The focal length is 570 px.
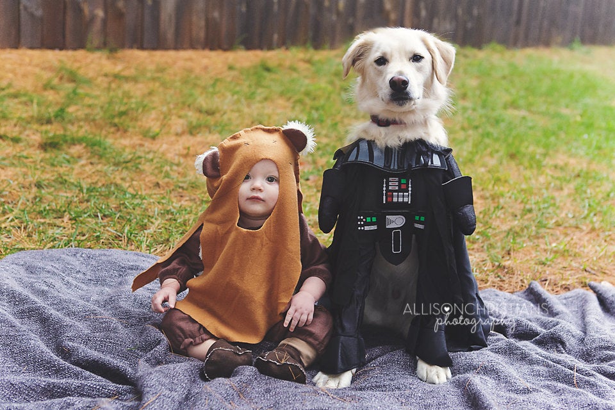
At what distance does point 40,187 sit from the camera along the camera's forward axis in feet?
13.0

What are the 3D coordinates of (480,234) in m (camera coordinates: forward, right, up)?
(4.05, 1.23, -0.21)

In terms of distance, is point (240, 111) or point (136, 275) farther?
point (240, 111)

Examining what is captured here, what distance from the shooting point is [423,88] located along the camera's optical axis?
7.77ft

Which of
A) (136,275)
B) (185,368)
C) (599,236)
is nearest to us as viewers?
(185,368)

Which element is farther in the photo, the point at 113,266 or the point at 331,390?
the point at 113,266

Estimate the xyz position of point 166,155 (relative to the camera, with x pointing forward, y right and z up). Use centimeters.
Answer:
(480, -119, 41)

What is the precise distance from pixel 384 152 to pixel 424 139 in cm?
18

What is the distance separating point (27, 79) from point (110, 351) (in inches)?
167

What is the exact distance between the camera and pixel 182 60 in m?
6.71

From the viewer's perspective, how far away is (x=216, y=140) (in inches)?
205

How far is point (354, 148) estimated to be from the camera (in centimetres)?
232

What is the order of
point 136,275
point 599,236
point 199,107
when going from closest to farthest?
point 136,275 < point 599,236 < point 199,107

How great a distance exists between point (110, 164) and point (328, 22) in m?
4.43

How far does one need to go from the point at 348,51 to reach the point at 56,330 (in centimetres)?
171

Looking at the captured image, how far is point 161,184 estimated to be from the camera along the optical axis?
4324 mm

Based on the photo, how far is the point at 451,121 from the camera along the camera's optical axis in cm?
655

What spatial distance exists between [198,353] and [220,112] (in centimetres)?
384

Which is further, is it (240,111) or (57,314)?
(240,111)

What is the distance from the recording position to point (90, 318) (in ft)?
8.14

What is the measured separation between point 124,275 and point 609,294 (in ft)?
8.81

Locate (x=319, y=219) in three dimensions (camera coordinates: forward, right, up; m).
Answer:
(2.41, 0.05, -0.06)

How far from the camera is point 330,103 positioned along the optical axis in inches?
251
